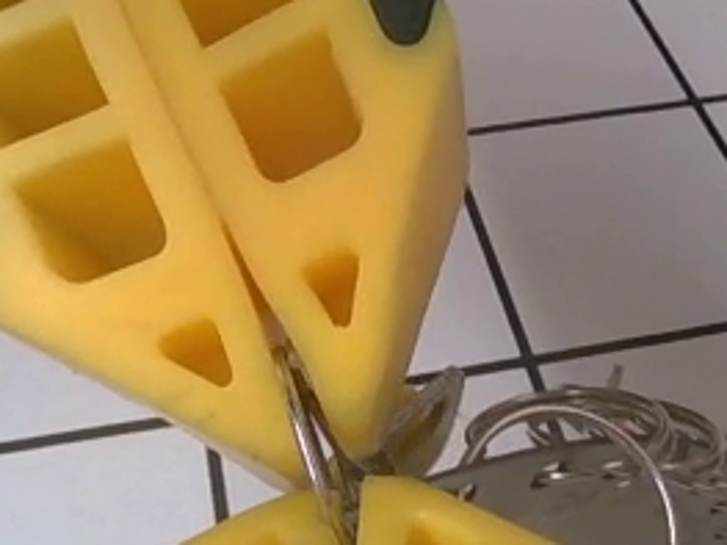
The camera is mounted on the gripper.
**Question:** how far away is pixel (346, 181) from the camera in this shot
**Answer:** about 9.4 centimetres

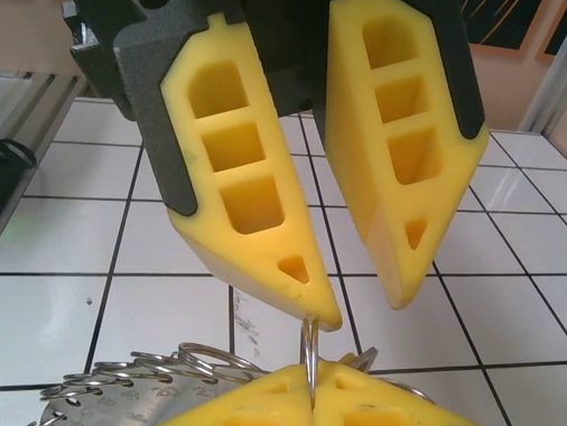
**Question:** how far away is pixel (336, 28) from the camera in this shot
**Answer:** about 9.0 centimetres

